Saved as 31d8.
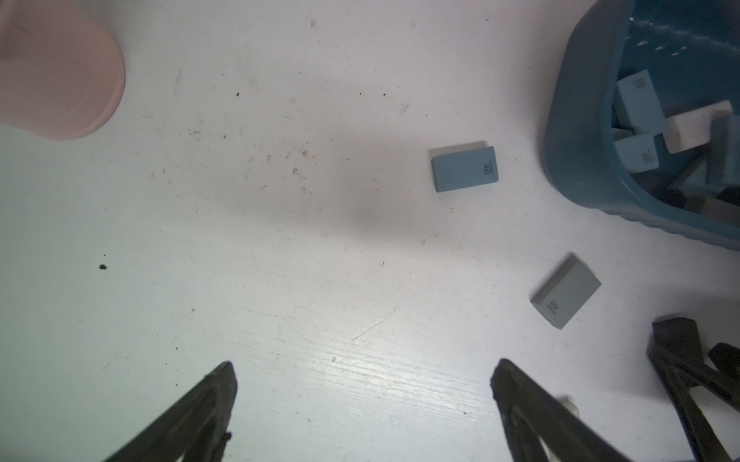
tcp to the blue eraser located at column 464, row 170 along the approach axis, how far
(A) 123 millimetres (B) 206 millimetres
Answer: A
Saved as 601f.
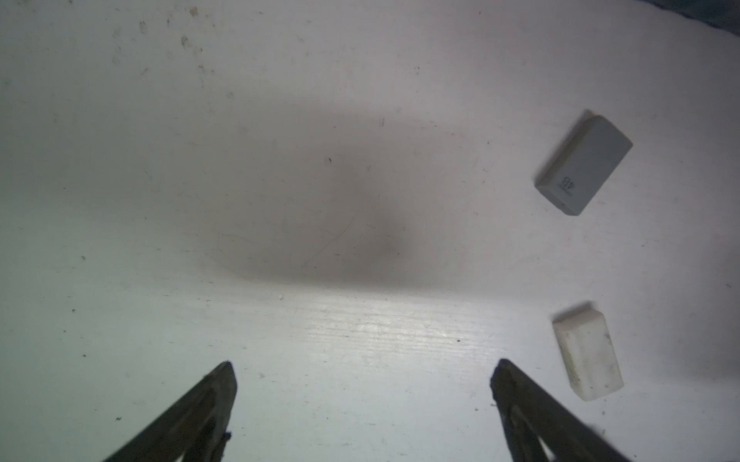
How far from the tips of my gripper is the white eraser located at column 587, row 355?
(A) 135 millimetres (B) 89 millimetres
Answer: A
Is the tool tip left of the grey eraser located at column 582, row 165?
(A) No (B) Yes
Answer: B
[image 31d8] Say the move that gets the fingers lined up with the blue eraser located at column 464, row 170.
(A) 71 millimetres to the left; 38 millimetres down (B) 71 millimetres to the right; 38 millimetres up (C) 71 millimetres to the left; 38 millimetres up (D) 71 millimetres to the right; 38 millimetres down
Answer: B
